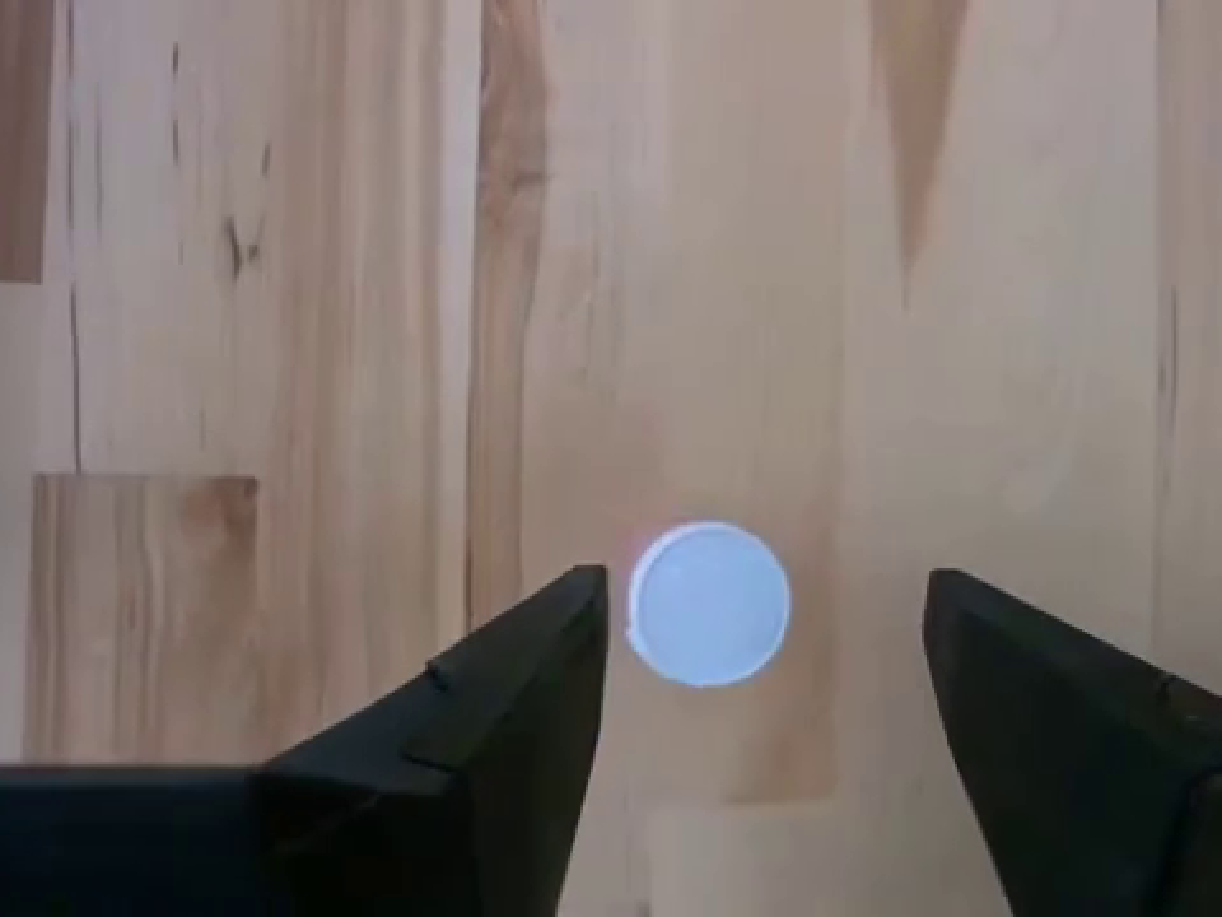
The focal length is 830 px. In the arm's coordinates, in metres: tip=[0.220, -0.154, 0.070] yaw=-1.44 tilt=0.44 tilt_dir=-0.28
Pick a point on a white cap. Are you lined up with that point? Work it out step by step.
White cap: at (711, 597)
Going straight down, the gripper lands at: (740, 590)
Error right in the picture ~ -0.005 m
Error up in the picture ~ 0.000 m
Picture right, in the arm's axes = (cos(yaw), sin(yaw)) = (cos(-1.44), sin(-1.44)) = (0.130, -0.991)
Picture up, in the arm's axes = (-sin(yaw), cos(yaw)) = (0.991, 0.130)
Move = error right * picture right + error up * picture up = -0.005 * (0.130, -0.991) + 0.000 * (0.991, 0.130) = (-0.001, 0.005) m
Goal = tip + move = (0.220, -0.154) + (-0.001, 0.005) = (0.219, -0.149) m
Length of the move = sqrt((-0.001)**2 + 0.005**2) = 0.005 m
Lined up (within 0.02 m)? 0.005 < 0.02, so yes
